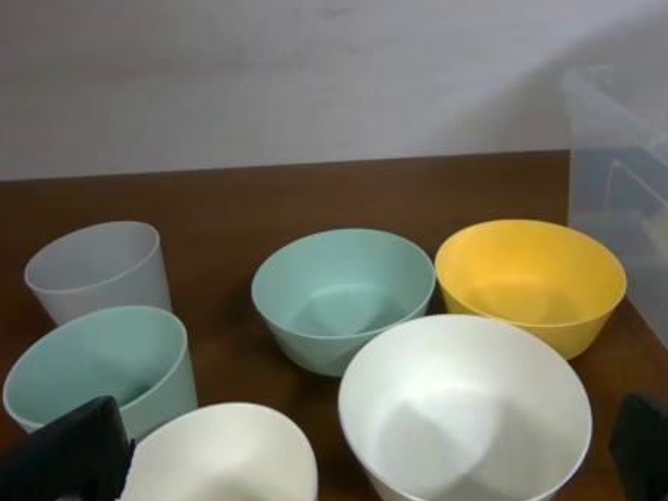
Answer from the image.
[request] To set a sponge in the opposite half of the image from the part of the white bowl at 466,407, should the robot put it in the right or left half? Answer in JSON.
[reply] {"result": "left"}
[request] Which side of the frame, left or right, is free of the white cup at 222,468? Answer in JSON.
[reply] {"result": "right"}
